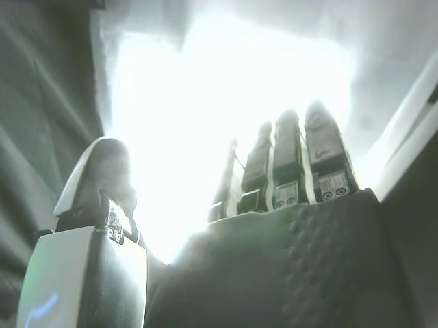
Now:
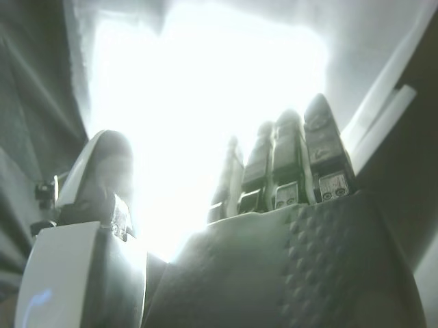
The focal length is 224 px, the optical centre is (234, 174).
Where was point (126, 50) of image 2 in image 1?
[147, 68]
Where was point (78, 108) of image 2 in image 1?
[101, 123]
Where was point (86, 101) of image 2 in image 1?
[109, 117]
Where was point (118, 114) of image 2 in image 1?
[139, 130]
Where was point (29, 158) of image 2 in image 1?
[53, 172]
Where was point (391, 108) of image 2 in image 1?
[424, 123]
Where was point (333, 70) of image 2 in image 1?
[359, 84]
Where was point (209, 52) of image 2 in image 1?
[228, 68]
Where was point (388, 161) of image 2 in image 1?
[421, 180]
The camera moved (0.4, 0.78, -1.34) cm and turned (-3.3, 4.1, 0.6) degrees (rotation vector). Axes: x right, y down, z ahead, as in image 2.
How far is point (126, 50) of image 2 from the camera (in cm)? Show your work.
Same point in image 1: (147, 68)
Lens distortion: small
Without the rotation = (147, 68) rotated by (3.3, -4.1, -0.6) degrees = (124, 49)
Disparity in x = 124 - 126 = -2 px, too small to triangulate
Depth ~ 43.1 cm
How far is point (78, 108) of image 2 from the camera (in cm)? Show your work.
Same point in image 1: (101, 123)
Lens distortion: small
Without the rotation = (101, 123) rotated by (3.3, -4.1, -0.6) degrees = (75, 108)
Disparity in x = 75 - 78 = -3 px, too small to triangulate
Depth ~ 54.2 cm
